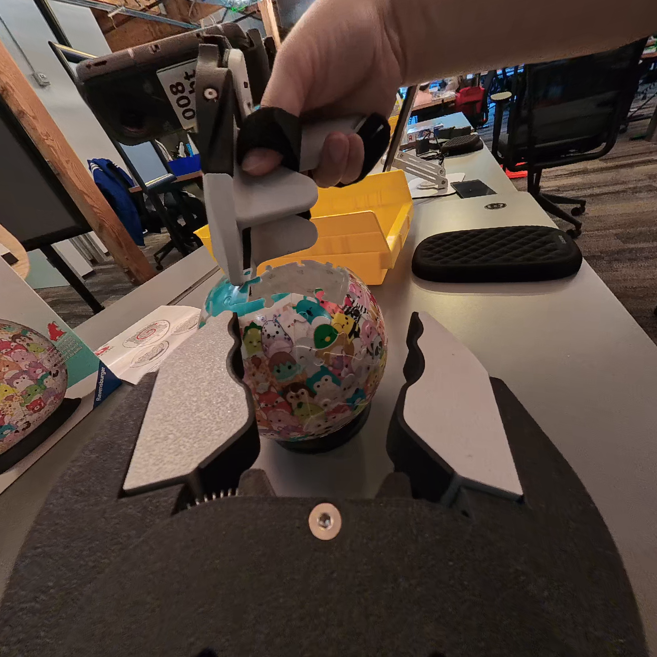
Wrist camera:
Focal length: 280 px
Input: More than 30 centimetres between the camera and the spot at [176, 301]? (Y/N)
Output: Y
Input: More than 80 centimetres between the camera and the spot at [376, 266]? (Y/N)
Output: N
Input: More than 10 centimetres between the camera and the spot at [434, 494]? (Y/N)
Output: N
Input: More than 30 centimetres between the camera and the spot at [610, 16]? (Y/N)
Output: N
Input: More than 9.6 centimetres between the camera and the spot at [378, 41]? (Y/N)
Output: Y
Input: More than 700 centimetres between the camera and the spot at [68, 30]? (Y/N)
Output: N
